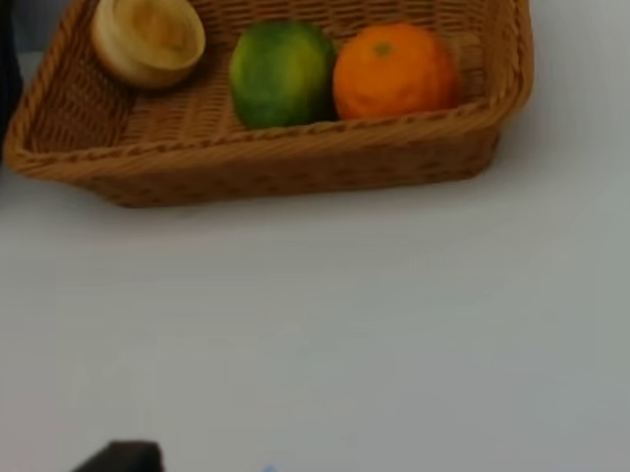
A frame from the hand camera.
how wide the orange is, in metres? 0.069 meters
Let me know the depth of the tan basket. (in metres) 0.513 meters
